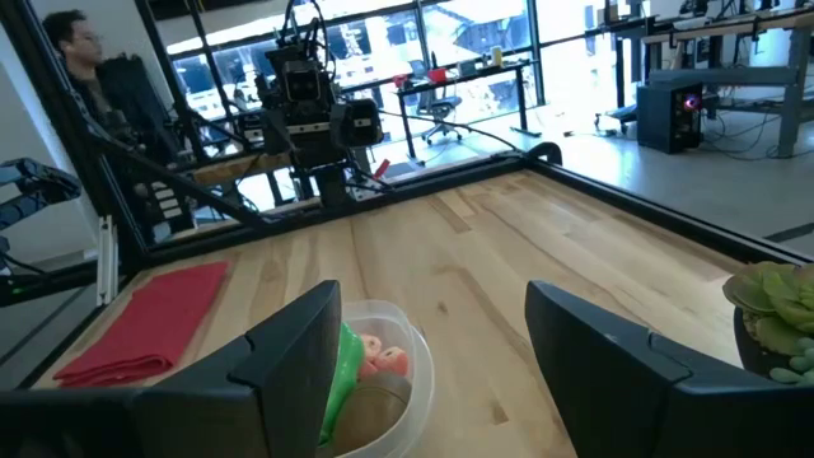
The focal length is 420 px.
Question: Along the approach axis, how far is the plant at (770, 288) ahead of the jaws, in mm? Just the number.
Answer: 113

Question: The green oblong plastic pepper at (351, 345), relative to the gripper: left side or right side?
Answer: left

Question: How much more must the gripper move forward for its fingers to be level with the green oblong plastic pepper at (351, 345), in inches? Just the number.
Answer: 6.2

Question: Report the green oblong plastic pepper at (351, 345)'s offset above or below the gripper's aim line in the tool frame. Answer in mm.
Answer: down: 132

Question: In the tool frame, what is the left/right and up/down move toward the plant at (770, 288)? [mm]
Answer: right: 198 / down: 60

